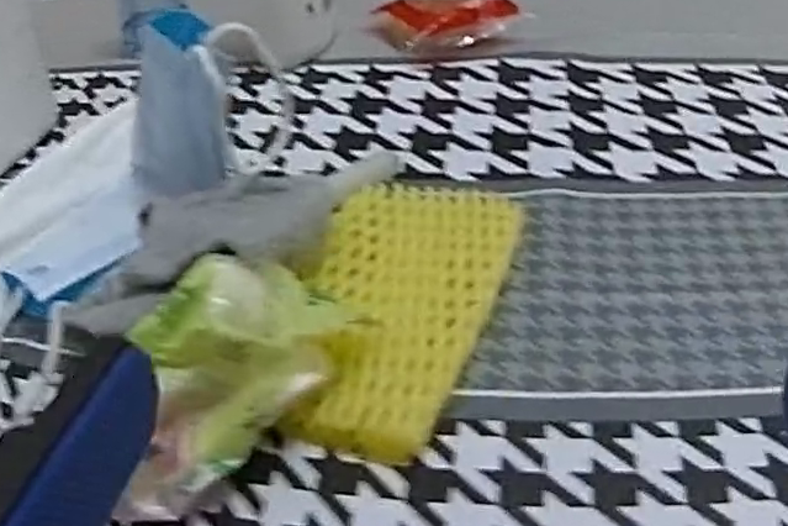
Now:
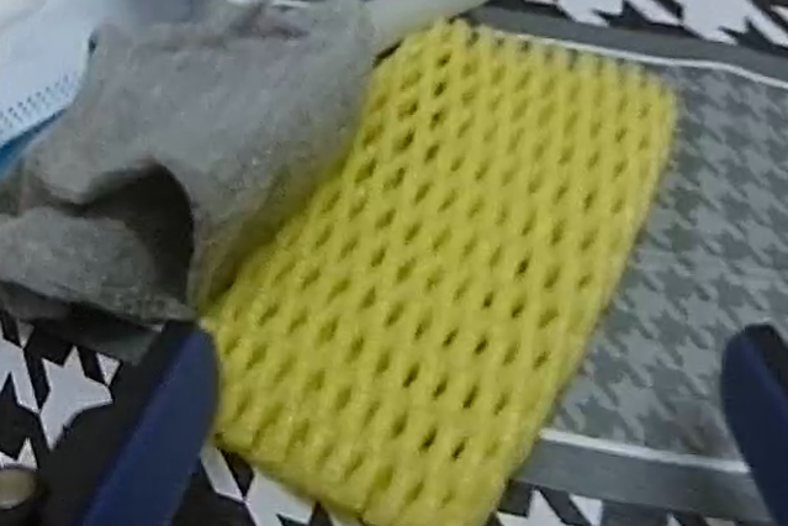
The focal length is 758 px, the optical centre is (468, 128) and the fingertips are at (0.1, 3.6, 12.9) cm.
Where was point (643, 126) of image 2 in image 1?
[499, 225]
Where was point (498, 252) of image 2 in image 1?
[417, 300]
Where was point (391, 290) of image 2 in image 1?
[356, 328]
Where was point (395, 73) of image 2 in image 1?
[344, 216]
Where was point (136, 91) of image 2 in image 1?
[191, 224]
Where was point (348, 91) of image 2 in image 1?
[319, 220]
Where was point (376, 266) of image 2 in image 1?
[345, 317]
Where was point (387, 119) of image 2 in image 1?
[343, 241]
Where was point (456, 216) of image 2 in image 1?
[391, 286]
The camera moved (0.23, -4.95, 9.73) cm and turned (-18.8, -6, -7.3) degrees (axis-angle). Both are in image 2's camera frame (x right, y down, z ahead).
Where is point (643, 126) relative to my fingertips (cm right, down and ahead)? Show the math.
Same point in image 1: (499, 225)
Lens distortion: small
Without the rotation = (499, 225) rotated by (18.8, 6, 7.3) degrees = (584, -18)
Shift in y = -18 - 126 = -144 px
Pixels from centre = -18 - 128 = -146 px
Depth = (focal length · move down - pixels from centre · move ahead) / shift = (758 · (-4.95) - (-146) · 9.73) / (-144) = (-3752.1 - (-1420.58)) / (-144) = -2331.52 / (-144) = 16.2 cm
Right of the camera = (x - centre x) · depth / focal length = (643 - 468) · 16.2 / 758 = 3.7 cm
Down from the camera = (y - centre y) · depth / focal length = (126 - 128) · 16.2 / 758 = 0.0 cm
Offset = (right, down, depth) - fingertips = (3.7, 0.0, 16.2) - (0.1, 3.6, 12.9) = (3.6, -3.6, 3.3) cm
Between the fingers? no
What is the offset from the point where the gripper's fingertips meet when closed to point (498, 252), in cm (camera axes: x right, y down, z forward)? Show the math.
Same point in image 1: (417, 300)
Lens distortion: small
Without the rotation = (417, 300) rotated by (18.8, 6, 7.3) degrees = (492, 46)
Shift in y = 46 - 252 = -206 px
Pixels from centre = 46 - 128 = -82 px
Depth = (focal length · move down - pixels from centre · move ahead) / shift = (758 · (-4.95) - (-82) · 9.73) / (-206) = (-3752.1 - (-797.86)) / (-206) = -2954.24 / (-206) = 14.3 cm
Right of the camera = (x - centre x) · depth / focal length = (498 - 468) · 14.3 / 758 = 0.6 cm
Down from the camera = (y - centre y) · depth / focal length = (252 - 128) · 14.3 / 758 = 2.3 cm
Offset = (right, down, depth) - fingertips = (0.6, 2.3, 14.3) - (0.1, 3.6, 12.9) = (0.5, -1.3, 1.4) cm
Between the fingers? no
